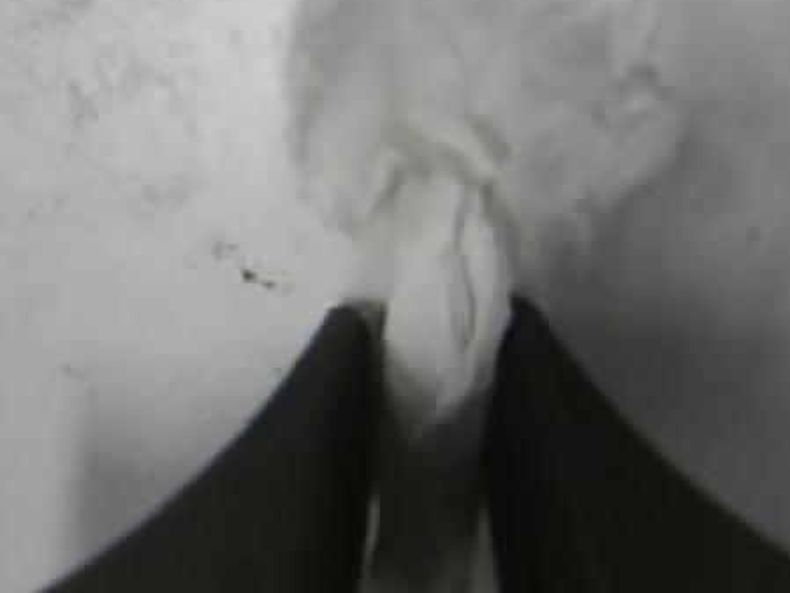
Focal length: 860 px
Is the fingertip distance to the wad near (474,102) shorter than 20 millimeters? no
